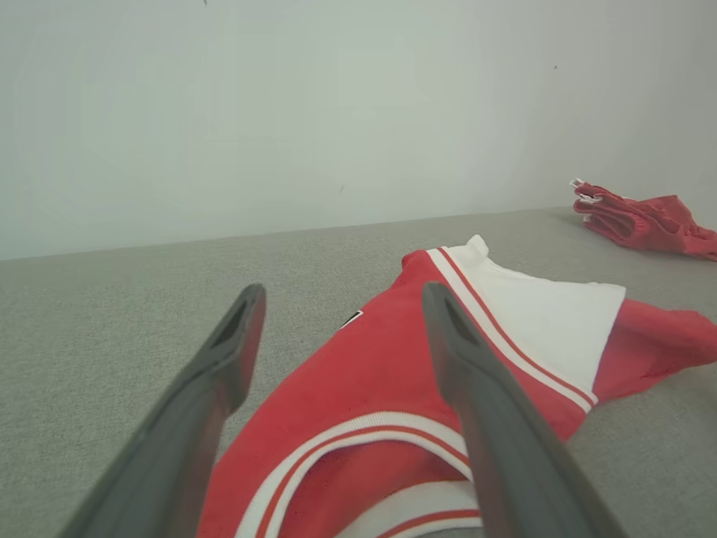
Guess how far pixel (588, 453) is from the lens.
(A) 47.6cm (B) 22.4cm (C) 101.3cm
B
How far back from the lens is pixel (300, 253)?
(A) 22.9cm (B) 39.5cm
B
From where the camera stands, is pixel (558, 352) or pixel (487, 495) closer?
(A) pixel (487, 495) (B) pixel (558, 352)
A
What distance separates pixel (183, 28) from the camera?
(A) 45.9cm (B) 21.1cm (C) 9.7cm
A
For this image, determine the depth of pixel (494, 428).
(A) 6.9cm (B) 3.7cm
A
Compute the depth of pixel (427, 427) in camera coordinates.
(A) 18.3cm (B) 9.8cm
A
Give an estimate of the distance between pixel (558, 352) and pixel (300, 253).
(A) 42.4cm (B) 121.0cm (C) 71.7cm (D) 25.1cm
D
